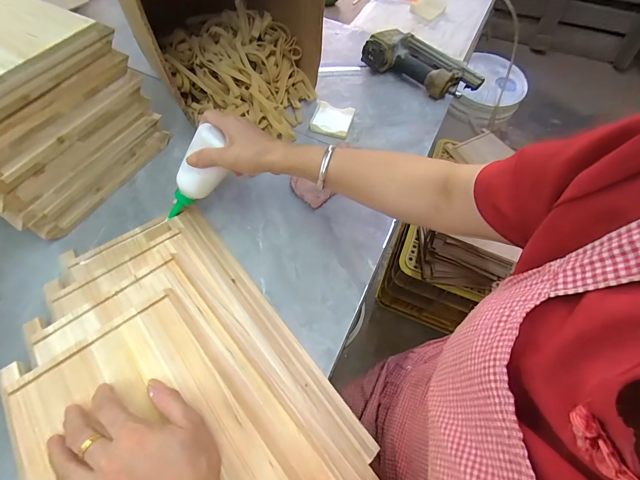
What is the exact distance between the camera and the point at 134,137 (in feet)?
1.71

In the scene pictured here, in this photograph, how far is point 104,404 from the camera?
0.29 metres

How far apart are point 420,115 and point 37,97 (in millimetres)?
612

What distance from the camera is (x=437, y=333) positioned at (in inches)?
43.85

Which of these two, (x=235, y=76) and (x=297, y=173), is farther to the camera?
(x=235, y=76)

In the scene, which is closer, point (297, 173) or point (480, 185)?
point (480, 185)

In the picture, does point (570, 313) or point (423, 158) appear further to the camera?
point (423, 158)

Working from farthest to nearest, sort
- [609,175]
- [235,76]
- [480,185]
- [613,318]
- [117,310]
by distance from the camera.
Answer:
[235,76] > [117,310] > [480,185] > [609,175] > [613,318]

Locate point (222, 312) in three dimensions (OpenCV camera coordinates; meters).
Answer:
(-0.121, 0.090, 0.400)

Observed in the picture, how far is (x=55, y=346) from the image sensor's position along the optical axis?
0.36m

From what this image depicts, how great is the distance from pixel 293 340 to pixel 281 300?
0.06m

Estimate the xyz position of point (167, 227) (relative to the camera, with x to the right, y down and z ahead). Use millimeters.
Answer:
(-224, -19, 473)

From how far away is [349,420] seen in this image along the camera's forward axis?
38.2cm

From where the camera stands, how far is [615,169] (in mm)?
187

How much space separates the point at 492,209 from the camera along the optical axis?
29.9 centimetres

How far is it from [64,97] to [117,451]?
41.0 cm

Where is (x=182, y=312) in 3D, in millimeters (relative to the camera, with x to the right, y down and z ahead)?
(-159, 84, 373)

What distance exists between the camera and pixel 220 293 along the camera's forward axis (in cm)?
41.8

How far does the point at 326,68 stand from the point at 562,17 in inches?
78.27

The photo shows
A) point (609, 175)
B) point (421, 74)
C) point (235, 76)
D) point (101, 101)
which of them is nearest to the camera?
point (609, 175)

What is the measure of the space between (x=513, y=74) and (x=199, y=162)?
4.100 ft

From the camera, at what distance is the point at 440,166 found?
0.38 m

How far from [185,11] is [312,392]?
868 mm
